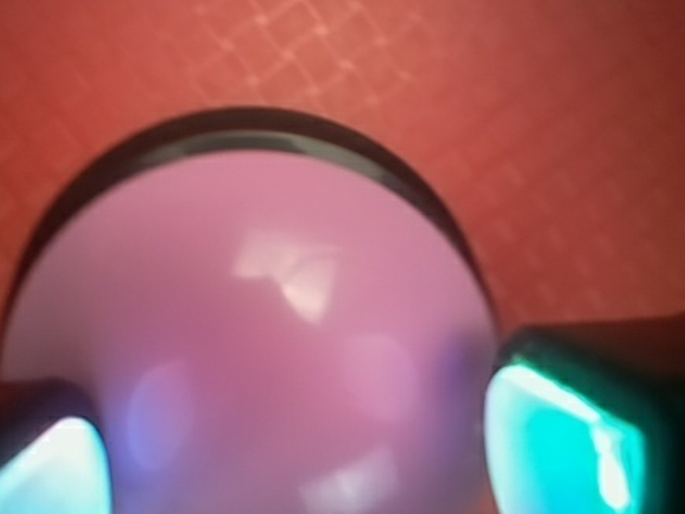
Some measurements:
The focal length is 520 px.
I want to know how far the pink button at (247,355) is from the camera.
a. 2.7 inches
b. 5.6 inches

a

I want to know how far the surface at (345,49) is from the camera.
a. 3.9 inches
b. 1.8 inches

a

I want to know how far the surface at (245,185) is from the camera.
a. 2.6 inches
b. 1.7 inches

a

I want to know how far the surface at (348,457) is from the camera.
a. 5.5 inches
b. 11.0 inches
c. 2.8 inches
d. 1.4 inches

c

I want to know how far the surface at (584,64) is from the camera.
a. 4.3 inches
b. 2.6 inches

a

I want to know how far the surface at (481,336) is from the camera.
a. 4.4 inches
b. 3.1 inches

b

